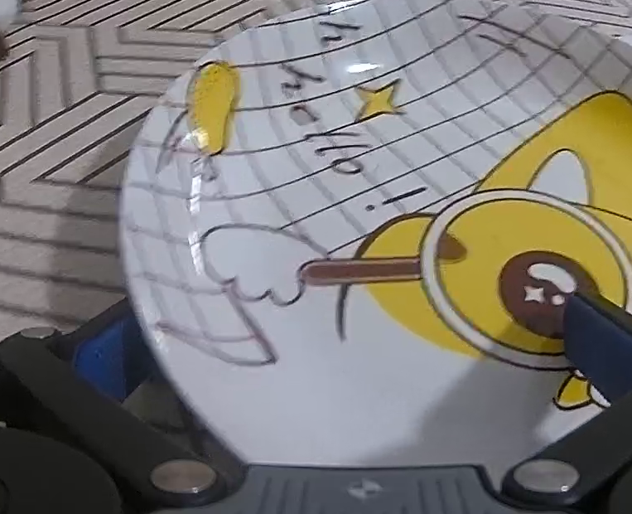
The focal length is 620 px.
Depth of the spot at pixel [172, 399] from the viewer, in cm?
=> 14.8
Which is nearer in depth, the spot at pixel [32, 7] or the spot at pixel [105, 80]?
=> spot at pixel [105, 80]
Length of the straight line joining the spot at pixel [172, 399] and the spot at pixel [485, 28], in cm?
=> 17.6
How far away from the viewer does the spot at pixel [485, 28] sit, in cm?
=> 22.2
